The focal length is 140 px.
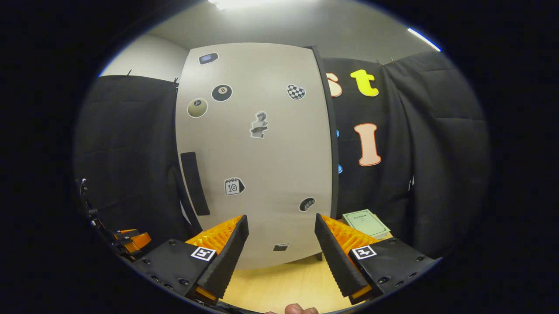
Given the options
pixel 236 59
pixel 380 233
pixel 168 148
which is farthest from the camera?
pixel 168 148

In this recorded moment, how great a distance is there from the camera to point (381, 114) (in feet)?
2.367

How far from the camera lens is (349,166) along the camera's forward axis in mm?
800

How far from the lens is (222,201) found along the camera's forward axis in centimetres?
29.9

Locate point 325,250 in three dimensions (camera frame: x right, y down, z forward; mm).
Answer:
(40, 91, 94)

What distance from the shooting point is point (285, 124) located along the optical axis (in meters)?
0.282

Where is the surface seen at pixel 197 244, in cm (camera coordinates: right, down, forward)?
(-6.9, 8.0, 8.0)

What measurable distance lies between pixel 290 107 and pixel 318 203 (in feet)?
0.880

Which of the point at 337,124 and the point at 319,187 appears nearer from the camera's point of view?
the point at 319,187

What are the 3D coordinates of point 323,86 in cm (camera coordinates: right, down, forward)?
(11.2, -21.6, 29.8)

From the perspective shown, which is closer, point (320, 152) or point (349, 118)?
point (320, 152)

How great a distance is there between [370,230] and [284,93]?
2.321 ft

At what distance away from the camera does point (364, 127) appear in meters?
0.761

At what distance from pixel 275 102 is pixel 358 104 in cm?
78.0

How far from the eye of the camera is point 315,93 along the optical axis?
29.5 centimetres

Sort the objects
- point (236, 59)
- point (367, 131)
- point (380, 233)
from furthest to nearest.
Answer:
point (367, 131) > point (380, 233) > point (236, 59)

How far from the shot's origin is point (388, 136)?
720 mm

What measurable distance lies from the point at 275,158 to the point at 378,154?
806 mm

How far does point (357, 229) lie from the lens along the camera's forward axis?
511 millimetres

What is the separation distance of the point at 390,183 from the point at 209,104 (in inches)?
42.08

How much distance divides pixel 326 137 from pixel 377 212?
905 mm

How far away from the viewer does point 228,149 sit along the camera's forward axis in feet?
0.961

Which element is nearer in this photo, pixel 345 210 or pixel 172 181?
pixel 172 181
